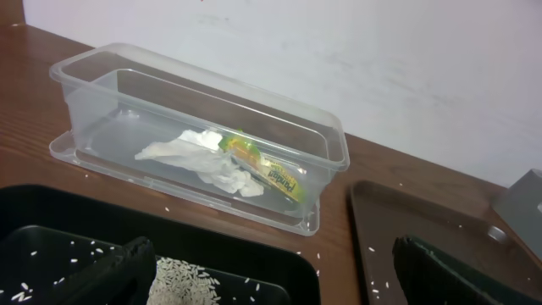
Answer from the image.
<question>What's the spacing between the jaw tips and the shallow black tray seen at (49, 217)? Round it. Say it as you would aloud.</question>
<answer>twenty-four centimetres</answer>
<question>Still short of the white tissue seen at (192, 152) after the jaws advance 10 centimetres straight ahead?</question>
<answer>yes</answer>
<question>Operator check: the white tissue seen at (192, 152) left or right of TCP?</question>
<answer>left</answer>
